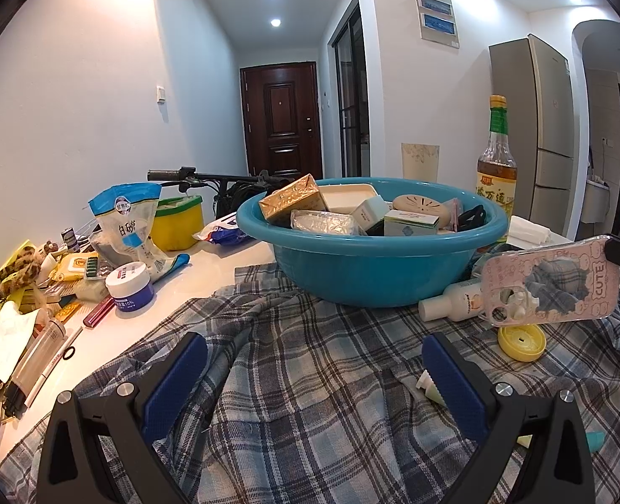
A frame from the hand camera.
Q: Between the yellow tub seen at (176, 224) and the small white bottle seen at (450, 300), which is at greater depth?
A: yellow tub
Q: In three-dimensional space, how far apart are the yellow round lid seen at (521, 342) and the small white bottle seen at (450, 300) in inches? A rough figure will do. Just the number.
A: 4
Q: Camera distance of the round teal plastic basin seen at (370, 269) in inches? A rough figure will do. Just the number.
A: 8
